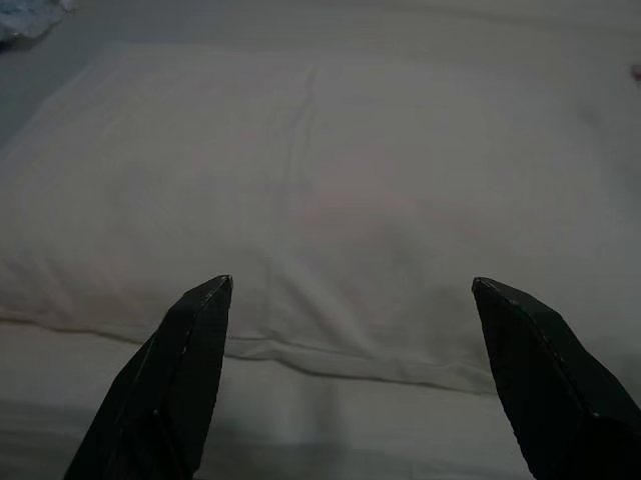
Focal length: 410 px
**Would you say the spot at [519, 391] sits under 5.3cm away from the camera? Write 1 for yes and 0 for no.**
0

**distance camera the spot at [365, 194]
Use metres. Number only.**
0.320

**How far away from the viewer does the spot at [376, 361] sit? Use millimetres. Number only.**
303

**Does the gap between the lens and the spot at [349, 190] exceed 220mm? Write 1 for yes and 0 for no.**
1

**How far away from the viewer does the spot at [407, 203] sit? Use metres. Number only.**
0.314

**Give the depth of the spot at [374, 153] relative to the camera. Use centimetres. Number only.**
35.2

